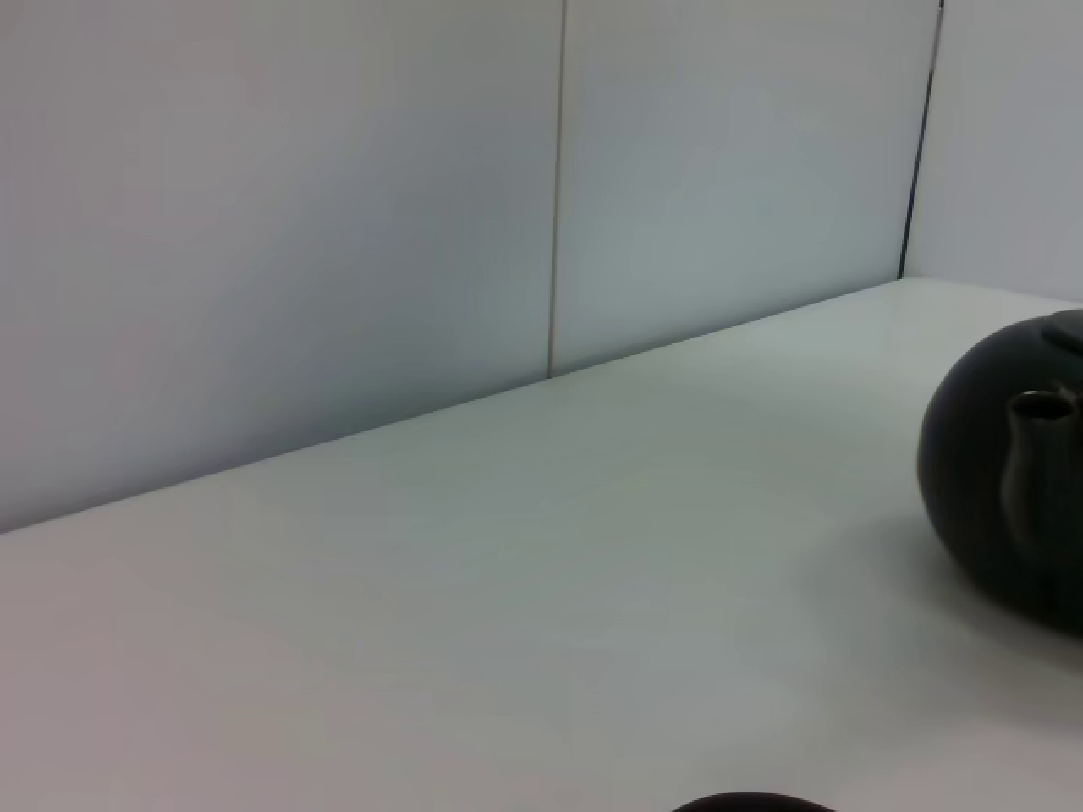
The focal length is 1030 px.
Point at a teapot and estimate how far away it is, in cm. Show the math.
Location: (987, 516)
Opposite edges: (1000, 330), (1000, 601)
Apparent size = 601 − 330 = 271 px
Real size ≈ 8.8 cm
Distance from the camera = focal length × real size ÷ apparent size = 1030 × 8.8 ÷ 271 = 33.4 cm
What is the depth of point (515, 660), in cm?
30.5
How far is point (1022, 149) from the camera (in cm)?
77.8
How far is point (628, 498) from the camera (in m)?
0.418
